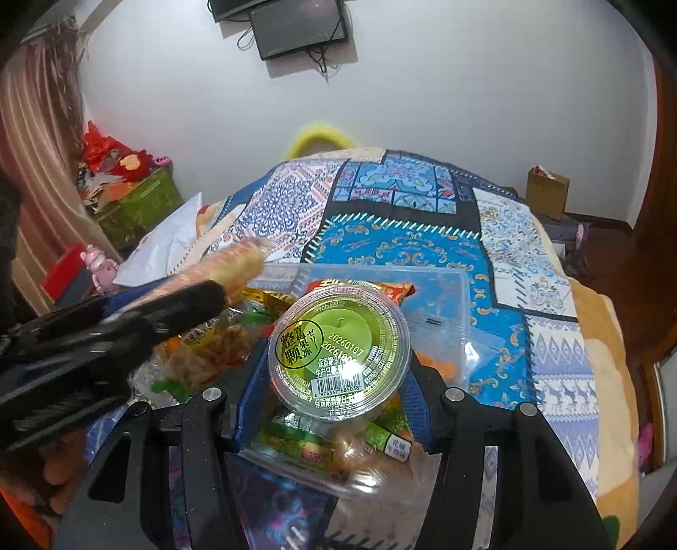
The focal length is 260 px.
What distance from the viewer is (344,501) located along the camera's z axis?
13.8cm

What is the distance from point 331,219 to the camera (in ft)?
1.223

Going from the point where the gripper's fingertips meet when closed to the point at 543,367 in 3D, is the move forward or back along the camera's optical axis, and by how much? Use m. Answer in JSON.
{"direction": "forward", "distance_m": 0.037}

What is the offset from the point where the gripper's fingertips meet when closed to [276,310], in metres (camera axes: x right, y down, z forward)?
(-0.038, -0.016, 0.045)

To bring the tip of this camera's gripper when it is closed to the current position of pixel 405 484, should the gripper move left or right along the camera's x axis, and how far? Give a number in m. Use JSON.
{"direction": "right", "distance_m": 0.036}

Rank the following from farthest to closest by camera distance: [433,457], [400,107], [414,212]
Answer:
[400,107] → [414,212] → [433,457]

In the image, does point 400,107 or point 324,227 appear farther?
point 400,107

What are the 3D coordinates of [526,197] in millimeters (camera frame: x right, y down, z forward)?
(852, -363, 864)

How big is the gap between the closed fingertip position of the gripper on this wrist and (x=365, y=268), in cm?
9.2

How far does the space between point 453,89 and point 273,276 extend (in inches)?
45.01

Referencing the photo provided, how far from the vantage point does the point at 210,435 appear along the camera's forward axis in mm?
55

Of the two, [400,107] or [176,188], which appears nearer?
[400,107]

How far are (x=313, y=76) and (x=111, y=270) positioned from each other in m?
1.182

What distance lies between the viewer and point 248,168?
4.298 ft

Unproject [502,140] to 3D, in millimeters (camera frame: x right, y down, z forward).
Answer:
(825, -671, 919)

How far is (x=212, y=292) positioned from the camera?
111 mm

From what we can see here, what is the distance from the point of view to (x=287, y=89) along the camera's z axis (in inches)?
38.12

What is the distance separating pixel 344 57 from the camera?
0.823 meters

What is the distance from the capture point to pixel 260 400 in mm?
85

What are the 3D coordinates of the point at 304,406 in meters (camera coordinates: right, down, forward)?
(-0.009, 0.045, 0.086)

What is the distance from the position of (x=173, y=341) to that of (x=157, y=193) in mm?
1544

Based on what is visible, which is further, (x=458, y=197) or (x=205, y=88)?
(x=205, y=88)

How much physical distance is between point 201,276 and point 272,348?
0.052 meters

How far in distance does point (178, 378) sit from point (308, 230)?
27.4 cm

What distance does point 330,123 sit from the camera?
3.518 feet

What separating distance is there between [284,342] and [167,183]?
171.7cm

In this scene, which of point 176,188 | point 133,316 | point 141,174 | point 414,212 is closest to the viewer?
point 133,316
